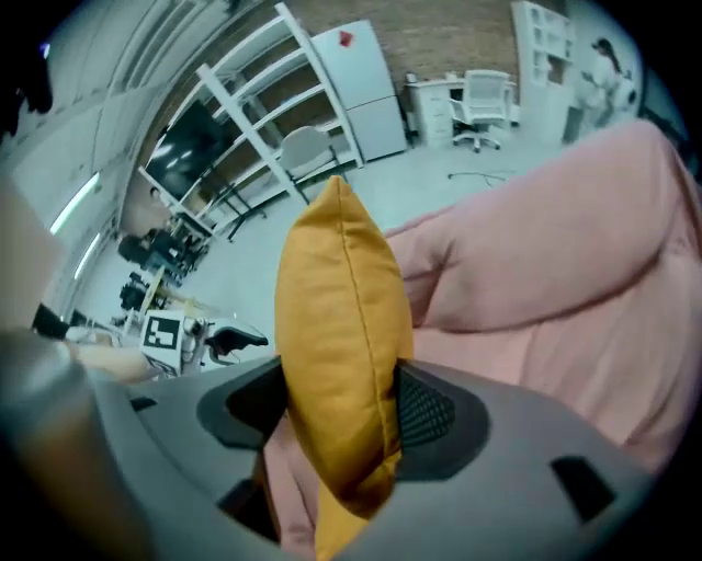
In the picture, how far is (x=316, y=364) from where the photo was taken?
0.07 metres

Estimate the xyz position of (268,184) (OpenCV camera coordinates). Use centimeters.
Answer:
(-117.7, -151.3, 228.8)

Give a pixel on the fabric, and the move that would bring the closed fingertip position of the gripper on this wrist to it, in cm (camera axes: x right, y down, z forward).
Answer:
(336,328), offset (0.4, -3.0, -2.9)

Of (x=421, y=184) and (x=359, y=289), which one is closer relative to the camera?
(x=359, y=289)

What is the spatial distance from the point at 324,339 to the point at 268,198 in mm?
2861

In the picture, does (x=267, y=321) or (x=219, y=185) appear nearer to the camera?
(x=267, y=321)

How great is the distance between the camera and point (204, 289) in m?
1.94

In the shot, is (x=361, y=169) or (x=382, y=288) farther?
(x=361, y=169)

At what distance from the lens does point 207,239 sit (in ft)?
9.05

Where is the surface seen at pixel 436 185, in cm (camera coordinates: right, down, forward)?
(79.3, -80.0, 118.5)

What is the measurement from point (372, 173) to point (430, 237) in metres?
1.78

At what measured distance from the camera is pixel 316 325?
0.08 m

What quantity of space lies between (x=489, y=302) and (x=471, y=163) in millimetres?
1802

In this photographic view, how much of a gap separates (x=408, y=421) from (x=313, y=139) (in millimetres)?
1486

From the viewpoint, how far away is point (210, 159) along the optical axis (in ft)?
4.40

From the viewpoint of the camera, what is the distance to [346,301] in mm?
80

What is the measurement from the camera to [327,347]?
7.6cm

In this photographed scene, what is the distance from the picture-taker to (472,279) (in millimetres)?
174
